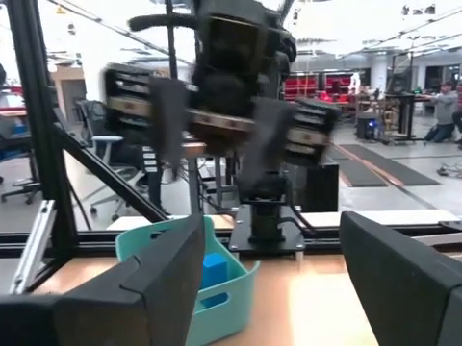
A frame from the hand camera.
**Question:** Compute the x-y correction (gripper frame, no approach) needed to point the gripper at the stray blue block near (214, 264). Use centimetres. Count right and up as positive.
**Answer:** (-5.3, -19.1)

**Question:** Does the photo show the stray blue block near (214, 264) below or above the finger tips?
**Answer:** below

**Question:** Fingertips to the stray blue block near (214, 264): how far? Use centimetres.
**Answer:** 30.0

